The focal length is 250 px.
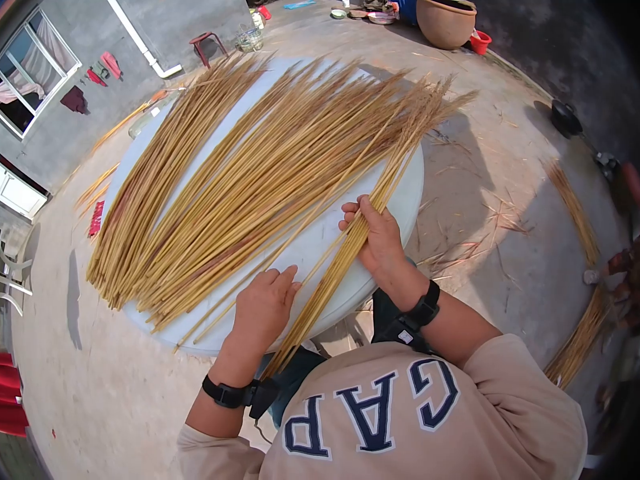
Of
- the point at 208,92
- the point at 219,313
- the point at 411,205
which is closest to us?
the point at 219,313

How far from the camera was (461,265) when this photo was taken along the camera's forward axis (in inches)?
40.95

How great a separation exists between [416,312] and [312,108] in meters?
0.47

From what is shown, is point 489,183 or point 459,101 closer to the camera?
point 459,101

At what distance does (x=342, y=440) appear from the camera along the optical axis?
0.20 metres

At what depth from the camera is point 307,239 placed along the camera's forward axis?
41.9 cm

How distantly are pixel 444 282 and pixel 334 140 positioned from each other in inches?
31.89

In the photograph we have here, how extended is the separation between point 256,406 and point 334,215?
0.34m

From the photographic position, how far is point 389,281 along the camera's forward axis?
1.139ft

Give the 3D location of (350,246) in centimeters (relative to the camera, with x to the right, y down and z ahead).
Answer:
(4.6, 1.0, 37.1)

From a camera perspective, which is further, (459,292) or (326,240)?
(459,292)

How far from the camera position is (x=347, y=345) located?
98.0cm

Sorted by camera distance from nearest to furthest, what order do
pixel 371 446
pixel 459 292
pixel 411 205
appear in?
pixel 371 446 < pixel 411 205 < pixel 459 292

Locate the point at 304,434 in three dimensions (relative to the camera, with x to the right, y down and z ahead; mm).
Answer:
(-12, 227, 221)

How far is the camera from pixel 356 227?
1.239ft

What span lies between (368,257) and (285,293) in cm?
13.4

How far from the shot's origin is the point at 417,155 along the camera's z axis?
453mm

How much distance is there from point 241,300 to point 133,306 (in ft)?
1.03

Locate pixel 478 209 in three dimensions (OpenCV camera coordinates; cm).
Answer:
(87.3, -16.2, 113.8)

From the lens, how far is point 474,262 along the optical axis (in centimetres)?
104.3

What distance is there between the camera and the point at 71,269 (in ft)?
4.06

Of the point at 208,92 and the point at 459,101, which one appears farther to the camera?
the point at 208,92

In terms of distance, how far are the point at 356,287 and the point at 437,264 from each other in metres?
0.82
